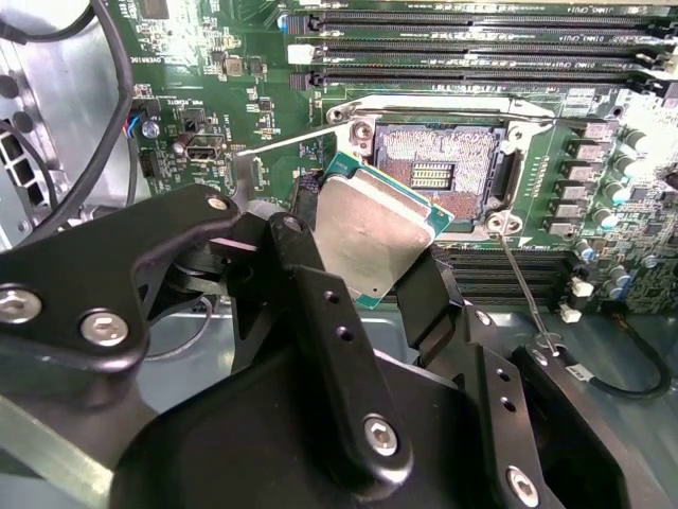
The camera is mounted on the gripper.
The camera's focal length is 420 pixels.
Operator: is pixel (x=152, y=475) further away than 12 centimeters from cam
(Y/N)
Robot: N
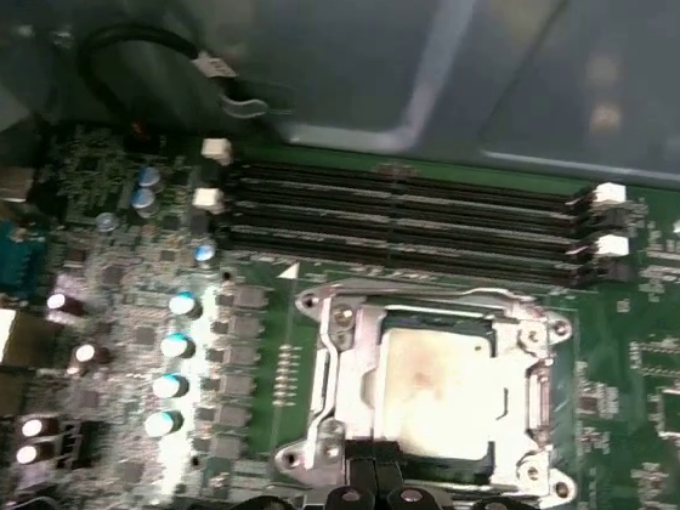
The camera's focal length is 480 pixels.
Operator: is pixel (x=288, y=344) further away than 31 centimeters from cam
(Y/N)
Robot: N
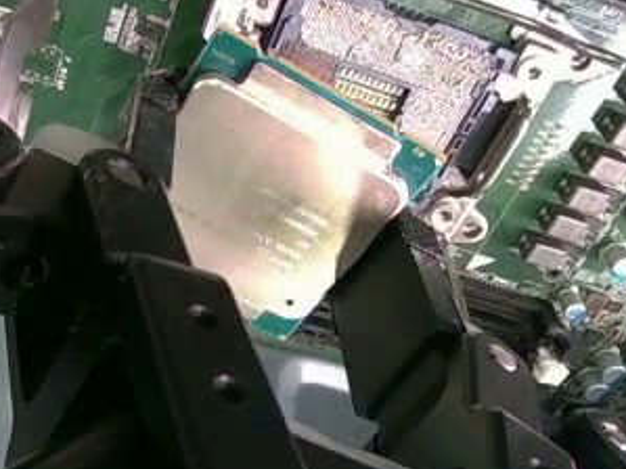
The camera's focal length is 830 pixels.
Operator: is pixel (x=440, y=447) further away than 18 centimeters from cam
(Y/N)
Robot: N
